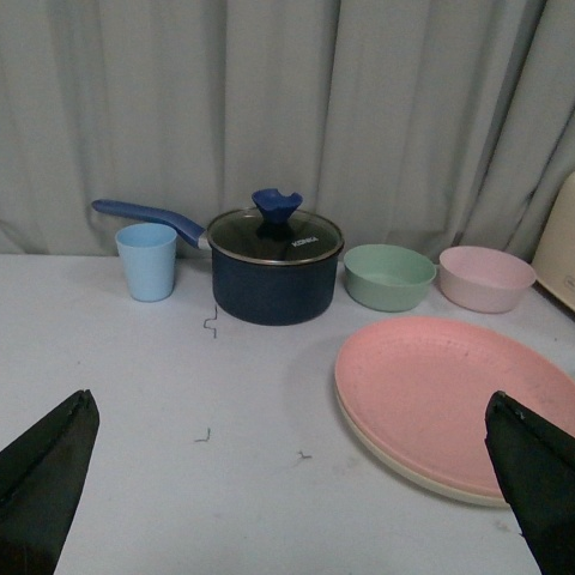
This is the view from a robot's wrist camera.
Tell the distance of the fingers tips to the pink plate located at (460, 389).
It's 43.6 cm.
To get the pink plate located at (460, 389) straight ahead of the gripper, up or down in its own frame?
Shift down.
